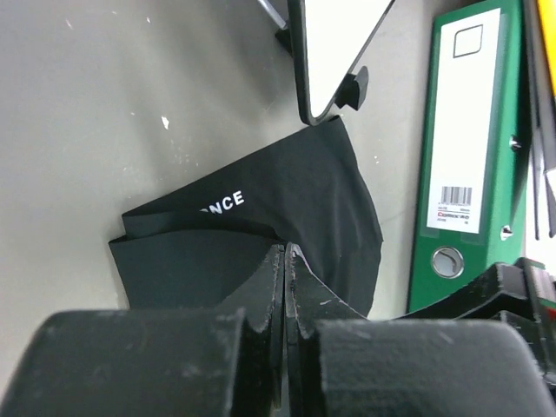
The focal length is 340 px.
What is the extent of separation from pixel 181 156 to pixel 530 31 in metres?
0.297

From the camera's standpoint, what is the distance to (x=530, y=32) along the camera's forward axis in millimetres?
275

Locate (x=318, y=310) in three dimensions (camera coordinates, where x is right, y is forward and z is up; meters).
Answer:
(0.008, 0.078, -0.023)

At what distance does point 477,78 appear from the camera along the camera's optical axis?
291mm

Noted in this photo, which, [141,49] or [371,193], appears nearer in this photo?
[141,49]

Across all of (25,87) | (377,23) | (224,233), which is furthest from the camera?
(377,23)

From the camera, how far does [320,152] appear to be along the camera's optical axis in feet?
0.828

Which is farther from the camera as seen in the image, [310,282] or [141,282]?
[141,282]

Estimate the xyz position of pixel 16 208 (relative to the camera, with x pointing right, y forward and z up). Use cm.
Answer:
(-11.9, 15.0, 0.0)

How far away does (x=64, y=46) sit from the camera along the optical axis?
154 mm

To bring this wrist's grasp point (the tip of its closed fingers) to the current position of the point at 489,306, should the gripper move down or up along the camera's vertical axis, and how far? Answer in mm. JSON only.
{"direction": "down", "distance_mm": 22}

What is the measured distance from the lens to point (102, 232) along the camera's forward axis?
0.565 feet

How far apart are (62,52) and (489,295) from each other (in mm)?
219

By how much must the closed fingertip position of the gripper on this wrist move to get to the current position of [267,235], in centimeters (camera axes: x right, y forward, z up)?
(-1.1, 8.3, 0.1)

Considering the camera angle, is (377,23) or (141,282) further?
(377,23)

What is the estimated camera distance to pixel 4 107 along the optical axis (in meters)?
0.144

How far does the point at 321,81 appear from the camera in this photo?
0.586 feet

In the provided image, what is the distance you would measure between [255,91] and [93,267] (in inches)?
5.46

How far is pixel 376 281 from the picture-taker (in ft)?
1.028

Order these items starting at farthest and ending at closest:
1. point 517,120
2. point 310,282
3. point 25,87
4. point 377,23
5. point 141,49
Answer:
point 517,120 → point 377,23 → point 141,49 → point 25,87 → point 310,282

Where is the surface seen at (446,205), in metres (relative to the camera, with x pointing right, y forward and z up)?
(0.151, 0.312, 0.003)

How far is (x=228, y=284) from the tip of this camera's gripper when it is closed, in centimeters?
7.6

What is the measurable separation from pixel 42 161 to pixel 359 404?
6.90 inches

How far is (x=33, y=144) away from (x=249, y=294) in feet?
0.430

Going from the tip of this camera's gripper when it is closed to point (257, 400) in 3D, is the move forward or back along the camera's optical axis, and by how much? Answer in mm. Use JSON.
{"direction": "back", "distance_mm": 91}

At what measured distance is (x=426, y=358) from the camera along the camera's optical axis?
3.1cm
